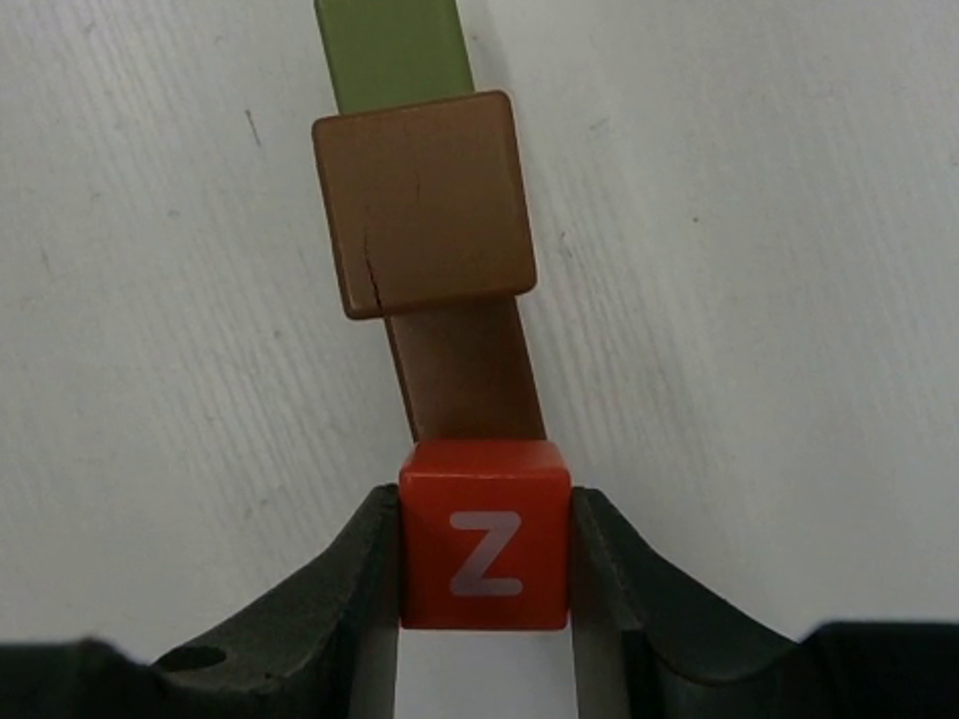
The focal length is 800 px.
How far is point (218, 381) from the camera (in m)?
0.20
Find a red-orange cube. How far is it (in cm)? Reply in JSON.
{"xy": [485, 540], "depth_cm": 13.4}
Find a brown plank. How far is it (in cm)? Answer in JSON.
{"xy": [467, 375], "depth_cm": 17.7}
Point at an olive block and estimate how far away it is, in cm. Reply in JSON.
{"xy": [391, 33], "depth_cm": 16.8}
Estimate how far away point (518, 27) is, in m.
0.20
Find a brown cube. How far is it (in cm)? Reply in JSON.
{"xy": [426, 204], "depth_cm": 11.6}
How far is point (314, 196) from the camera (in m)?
0.20
